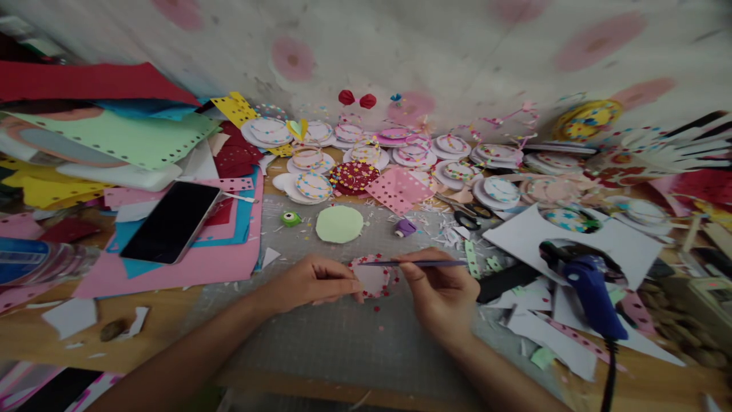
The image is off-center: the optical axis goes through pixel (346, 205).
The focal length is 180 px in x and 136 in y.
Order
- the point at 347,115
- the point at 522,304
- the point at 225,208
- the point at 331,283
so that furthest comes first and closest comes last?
the point at 347,115
the point at 225,208
the point at 522,304
the point at 331,283

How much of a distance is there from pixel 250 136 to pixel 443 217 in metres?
0.43

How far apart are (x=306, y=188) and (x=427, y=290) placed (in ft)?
0.81

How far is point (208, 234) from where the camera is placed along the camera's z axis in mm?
295

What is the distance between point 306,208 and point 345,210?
2.89 inches

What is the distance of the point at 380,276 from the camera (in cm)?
26.1

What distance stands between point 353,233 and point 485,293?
19.9 cm

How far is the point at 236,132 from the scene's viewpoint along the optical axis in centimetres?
37.7

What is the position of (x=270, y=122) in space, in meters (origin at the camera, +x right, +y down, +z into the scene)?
(-0.158, -0.227, 0.375)

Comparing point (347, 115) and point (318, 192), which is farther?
point (347, 115)

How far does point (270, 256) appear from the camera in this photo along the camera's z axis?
10.86 inches

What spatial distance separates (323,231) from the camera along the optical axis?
0.29 m

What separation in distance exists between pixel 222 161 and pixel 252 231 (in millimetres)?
198

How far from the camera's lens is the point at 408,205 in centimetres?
32.1

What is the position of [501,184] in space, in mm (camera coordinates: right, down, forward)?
(279, -52, 329)

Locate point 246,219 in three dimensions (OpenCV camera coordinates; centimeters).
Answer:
(-17.1, 3.1, 30.9)

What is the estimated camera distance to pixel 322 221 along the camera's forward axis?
0.982 feet

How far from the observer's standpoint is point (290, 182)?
1.047ft

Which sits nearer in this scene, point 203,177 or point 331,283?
point 331,283

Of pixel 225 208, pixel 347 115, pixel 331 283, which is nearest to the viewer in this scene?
pixel 331 283

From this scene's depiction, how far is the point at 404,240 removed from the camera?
299mm

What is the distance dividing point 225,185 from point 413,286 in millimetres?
358

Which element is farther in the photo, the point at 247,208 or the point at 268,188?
the point at 268,188
